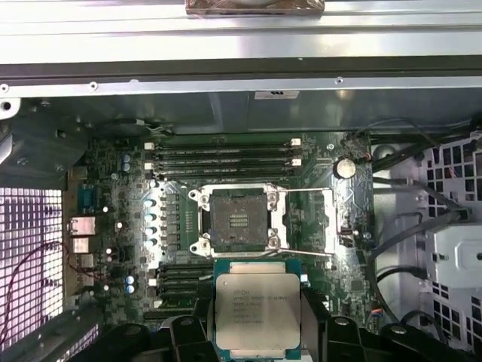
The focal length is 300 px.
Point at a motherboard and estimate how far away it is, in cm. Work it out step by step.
Location: (178, 204)
Endpoints: (95, 233), (372, 226)
Apparent span = √((372 − 95)² + (233 − 226)²) = 277 px
Actual span ≈ 28.6 cm
Distance from the camera = focal length × actual span / apparent span = 300 × 28.6 / 277 = 31.0 cm
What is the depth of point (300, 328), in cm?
15.1
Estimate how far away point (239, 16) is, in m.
0.344
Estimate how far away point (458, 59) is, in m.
0.170
